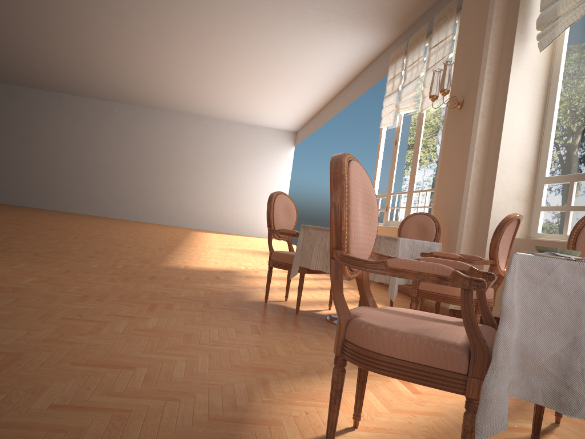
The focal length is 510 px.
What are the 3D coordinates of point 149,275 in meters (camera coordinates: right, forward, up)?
(-1.35, 4.79, -0.47)

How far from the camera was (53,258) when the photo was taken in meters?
5.08

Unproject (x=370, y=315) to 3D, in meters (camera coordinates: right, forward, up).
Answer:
(0.23, 1.53, -0.27)

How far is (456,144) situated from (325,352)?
2638 millimetres

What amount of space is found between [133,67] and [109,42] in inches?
70.4

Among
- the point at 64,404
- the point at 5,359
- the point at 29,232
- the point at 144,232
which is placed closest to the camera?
the point at 64,404

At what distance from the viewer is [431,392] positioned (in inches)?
90.2

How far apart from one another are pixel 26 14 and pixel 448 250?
951 centimetres

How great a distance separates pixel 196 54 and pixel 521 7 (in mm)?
8103

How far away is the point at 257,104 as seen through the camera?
1493 centimetres

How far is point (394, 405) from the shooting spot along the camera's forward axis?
2055 mm

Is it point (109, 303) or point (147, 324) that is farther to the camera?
point (109, 303)

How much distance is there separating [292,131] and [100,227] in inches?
356

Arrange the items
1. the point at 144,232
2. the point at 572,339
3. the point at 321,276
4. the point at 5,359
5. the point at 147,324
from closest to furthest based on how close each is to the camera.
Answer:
the point at 572,339 < the point at 5,359 < the point at 147,324 < the point at 321,276 < the point at 144,232

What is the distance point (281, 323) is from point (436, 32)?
487 cm

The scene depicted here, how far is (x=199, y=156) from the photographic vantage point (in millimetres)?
18067

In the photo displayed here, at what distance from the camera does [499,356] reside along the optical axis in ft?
3.53

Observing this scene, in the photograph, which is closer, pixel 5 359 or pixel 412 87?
pixel 5 359

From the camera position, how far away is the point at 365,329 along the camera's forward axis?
1.40m

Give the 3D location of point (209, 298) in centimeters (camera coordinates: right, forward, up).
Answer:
(-65, 401, -57)

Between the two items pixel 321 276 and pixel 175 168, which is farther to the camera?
pixel 175 168

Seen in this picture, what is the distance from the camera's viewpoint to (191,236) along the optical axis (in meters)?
12.7

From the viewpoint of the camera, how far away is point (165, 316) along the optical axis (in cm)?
313
